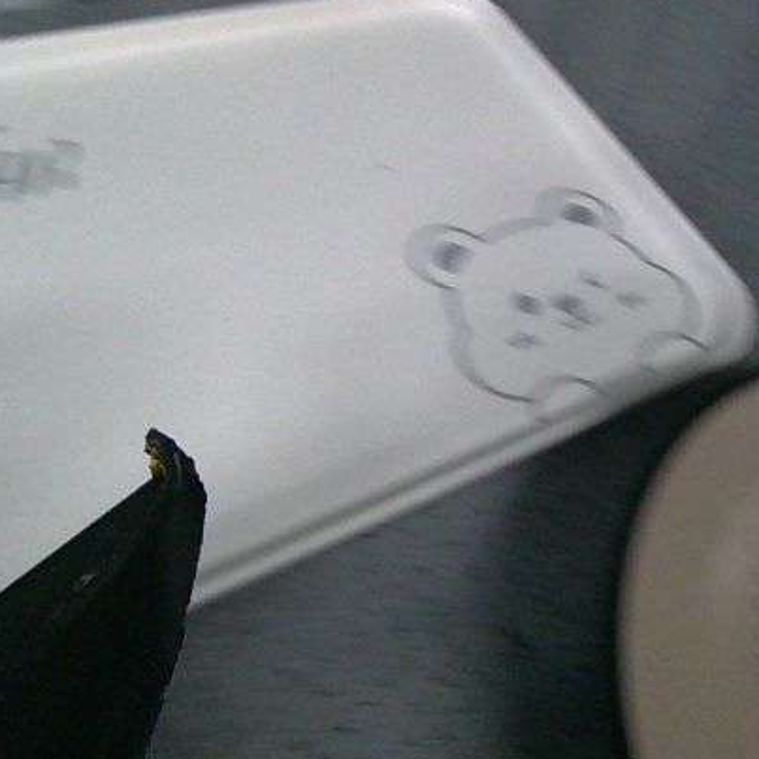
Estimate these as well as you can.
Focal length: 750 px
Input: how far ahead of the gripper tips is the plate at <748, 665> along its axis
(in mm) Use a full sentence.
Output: Along the tool axis, the plate at <748, 665> sits beyond the tool tip by 55mm.
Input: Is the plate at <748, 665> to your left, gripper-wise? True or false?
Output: False.
